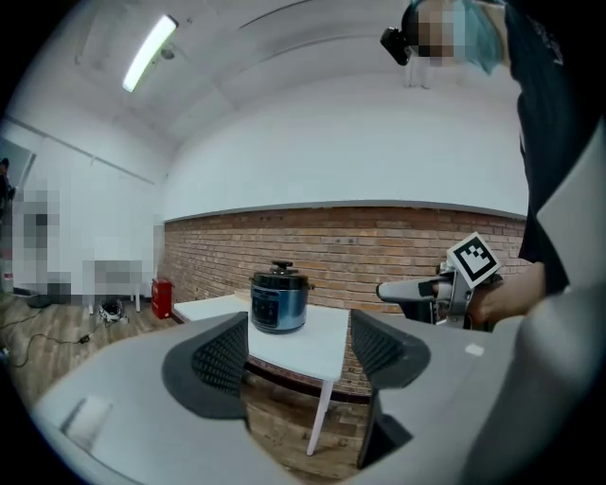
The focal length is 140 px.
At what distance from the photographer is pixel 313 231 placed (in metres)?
1.01

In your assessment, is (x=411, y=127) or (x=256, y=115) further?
(x=256, y=115)

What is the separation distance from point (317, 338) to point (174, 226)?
8.174 ft

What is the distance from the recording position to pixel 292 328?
1.627 ft

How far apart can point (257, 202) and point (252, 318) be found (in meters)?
0.83

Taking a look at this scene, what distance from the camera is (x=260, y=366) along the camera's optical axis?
32.0 cm

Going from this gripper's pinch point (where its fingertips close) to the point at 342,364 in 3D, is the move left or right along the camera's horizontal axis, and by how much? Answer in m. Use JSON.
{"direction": "right", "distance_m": 0.106}

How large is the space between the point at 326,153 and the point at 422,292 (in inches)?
41.40

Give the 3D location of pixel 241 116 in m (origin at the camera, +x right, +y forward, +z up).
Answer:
(-0.813, 1.463, 1.661)

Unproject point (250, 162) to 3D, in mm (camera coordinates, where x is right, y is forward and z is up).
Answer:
(-483, 1179, 727)

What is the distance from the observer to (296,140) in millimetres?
1051

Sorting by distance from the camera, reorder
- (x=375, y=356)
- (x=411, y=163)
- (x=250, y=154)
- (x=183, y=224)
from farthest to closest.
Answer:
(x=183, y=224) → (x=250, y=154) → (x=411, y=163) → (x=375, y=356)

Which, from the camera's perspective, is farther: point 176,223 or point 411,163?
point 176,223

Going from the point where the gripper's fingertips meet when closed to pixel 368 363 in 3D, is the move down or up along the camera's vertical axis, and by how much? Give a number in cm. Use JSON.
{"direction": "down", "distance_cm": 1.9}

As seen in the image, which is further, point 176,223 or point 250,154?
point 176,223

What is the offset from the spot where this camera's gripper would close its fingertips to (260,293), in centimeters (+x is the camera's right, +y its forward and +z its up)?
(-16.1, 38.2, -13.9)

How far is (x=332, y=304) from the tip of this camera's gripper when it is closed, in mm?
868

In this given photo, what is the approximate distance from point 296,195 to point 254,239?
1.727 feet

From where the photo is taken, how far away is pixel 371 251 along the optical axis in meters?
0.86

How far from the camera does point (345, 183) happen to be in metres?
0.85

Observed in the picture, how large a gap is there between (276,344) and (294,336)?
0.288ft

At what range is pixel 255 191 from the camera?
108.5cm

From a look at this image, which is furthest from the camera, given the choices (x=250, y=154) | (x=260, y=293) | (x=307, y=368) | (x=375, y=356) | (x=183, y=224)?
(x=183, y=224)

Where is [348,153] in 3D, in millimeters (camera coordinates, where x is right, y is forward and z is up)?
(322, 879, 607)

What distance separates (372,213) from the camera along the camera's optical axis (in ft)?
2.94

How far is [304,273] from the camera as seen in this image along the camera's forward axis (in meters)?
0.98

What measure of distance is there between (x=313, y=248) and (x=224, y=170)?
1.24 meters
